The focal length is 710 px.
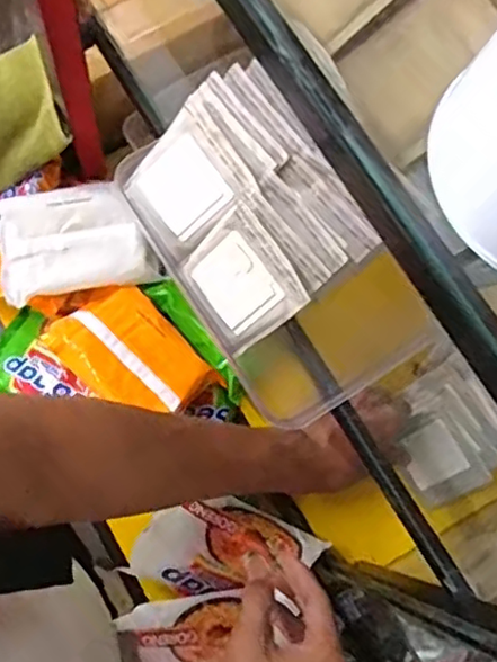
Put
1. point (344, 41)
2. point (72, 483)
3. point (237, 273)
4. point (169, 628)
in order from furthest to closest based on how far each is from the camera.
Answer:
point (169, 628)
point (344, 41)
point (237, 273)
point (72, 483)

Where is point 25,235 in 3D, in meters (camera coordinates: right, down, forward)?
(-0.200, -0.085, 0.614)

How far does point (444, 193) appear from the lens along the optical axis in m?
0.27

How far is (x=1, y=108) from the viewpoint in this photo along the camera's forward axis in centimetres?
62.9

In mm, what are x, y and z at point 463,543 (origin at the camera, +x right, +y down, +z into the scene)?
(197, 197, 684)

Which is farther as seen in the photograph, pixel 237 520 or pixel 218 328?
pixel 237 520

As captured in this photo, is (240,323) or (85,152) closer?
(240,323)

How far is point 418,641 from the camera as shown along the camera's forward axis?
24.78 inches

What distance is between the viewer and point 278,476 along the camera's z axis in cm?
55.3

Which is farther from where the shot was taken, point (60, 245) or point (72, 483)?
point (60, 245)

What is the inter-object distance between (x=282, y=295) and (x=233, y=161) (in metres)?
0.09

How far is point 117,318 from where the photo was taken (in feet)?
2.05

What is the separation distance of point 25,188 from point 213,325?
0.945 ft

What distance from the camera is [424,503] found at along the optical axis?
2.262 feet

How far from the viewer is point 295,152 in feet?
1.43

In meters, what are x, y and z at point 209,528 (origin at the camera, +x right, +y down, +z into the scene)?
(-0.034, 0.164, 0.591)

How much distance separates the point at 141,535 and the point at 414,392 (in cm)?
29.3

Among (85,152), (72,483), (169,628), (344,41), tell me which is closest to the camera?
(72,483)

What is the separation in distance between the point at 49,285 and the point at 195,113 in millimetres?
247

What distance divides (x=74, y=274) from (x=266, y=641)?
1.106ft

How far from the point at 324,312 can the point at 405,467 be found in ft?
0.73

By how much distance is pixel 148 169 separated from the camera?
46.3 centimetres

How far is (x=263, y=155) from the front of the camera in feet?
1.43
